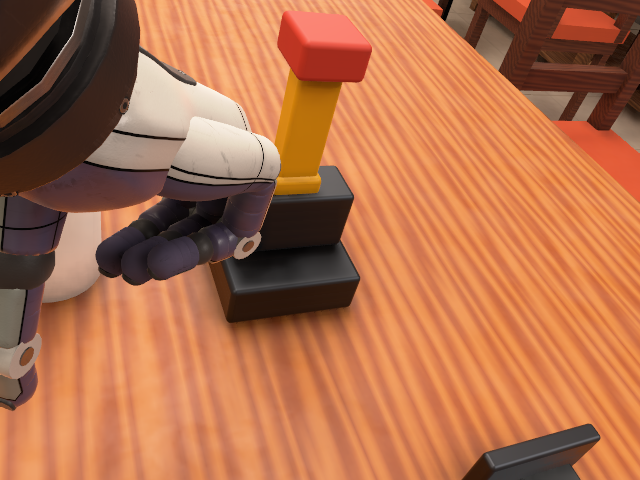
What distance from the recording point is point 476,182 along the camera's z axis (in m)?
0.637

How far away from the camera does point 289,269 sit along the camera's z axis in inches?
16.70

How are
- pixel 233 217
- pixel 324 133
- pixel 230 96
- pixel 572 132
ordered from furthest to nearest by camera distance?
pixel 572 132
pixel 230 96
pixel 324 133
pixel 233 217

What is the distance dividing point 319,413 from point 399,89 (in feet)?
1.640

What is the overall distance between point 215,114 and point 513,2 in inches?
86.14

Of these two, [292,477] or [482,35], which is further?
[482,35]

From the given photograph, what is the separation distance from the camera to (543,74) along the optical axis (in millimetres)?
1236

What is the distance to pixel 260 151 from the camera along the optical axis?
19.1 cm

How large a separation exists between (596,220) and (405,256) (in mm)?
255

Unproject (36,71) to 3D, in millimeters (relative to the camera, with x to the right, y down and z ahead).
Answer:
(-51, -30, 105)

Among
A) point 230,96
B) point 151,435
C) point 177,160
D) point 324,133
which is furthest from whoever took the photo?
point 230,96

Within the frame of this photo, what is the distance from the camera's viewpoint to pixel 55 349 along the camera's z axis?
0.374 metres

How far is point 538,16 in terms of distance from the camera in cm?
111.4

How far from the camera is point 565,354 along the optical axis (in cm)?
47.4

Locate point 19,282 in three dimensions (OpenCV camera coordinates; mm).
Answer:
(-95, 13, 184)

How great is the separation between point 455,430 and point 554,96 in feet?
9.009

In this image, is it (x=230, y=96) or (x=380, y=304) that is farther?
(x=230, y=96)

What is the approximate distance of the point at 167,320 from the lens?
410mm

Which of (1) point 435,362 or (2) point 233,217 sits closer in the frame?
(2) point 233,217

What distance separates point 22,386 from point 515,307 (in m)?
0.401

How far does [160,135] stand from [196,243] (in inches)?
3.04

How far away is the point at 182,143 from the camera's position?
15.3 centimetres

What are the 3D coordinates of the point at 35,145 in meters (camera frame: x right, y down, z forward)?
(-0.052, -0.017, 0.106)
